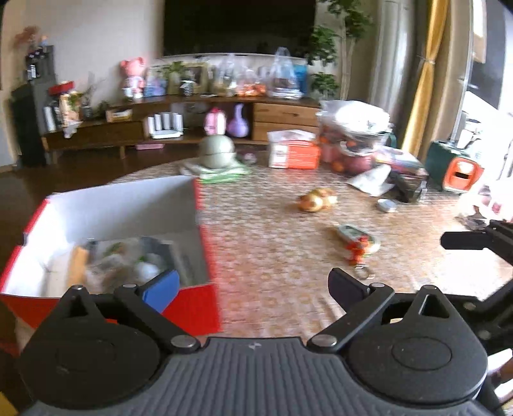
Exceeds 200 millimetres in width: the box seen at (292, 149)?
nope
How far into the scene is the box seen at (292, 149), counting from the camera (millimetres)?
608 millimetres
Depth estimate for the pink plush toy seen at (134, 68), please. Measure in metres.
1.531 metres
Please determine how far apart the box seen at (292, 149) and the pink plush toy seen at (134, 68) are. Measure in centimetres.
175.4 centimetres
